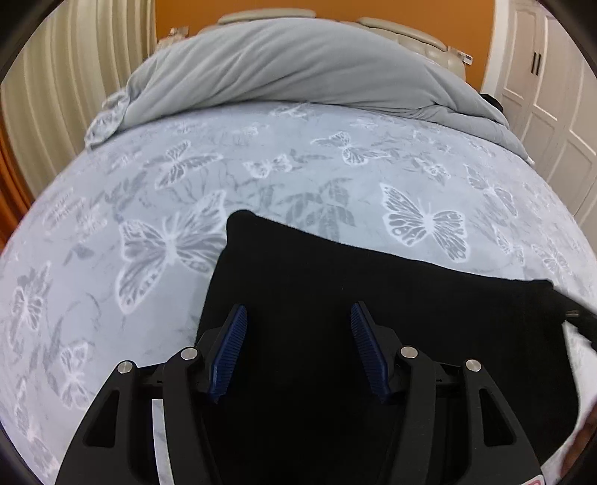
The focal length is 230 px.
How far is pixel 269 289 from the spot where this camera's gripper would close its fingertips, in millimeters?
25

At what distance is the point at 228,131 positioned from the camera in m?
0.40

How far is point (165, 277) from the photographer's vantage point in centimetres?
18.2

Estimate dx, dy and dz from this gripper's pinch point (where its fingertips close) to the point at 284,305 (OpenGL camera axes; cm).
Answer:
(-0.9, 0.2, -0.6)

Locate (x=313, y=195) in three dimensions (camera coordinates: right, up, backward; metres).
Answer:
(0.016, 0.064, -0.261)

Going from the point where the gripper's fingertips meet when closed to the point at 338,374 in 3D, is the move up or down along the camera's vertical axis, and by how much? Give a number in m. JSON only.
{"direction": "down", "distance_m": 0.035}

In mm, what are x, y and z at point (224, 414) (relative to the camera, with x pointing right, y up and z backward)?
(-42, -92, -101)

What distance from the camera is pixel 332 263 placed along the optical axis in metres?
0.15

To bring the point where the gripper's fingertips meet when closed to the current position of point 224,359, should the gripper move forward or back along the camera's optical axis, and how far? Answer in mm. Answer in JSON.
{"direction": "back", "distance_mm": 52}

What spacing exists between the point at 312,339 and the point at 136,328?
14.3cm

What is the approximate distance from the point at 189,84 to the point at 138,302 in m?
0.55

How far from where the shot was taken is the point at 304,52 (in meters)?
0.40

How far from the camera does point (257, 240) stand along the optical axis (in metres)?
0.16

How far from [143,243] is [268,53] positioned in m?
0.51

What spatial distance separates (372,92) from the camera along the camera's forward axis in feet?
1.60

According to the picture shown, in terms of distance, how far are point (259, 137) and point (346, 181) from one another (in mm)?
195

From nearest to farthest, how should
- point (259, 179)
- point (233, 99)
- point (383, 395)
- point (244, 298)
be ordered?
point (383, 395), point (244, 298), point (259, 179), point (233, 99)

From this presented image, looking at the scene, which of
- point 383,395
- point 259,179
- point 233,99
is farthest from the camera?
point 233,99

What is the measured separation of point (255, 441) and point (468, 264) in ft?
0.83

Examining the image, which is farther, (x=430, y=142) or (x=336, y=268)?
(x=430, y=142)

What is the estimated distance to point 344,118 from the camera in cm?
47.4

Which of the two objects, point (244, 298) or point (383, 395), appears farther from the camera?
point (244, 298)

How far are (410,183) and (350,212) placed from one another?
0.422ft

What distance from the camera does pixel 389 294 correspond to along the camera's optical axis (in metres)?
0.14

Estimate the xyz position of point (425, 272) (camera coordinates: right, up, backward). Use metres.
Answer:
(0.092, -0.016, -0.151)

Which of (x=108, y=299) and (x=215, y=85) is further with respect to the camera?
(x=215, y=85)

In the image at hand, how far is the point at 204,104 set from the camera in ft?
1.62
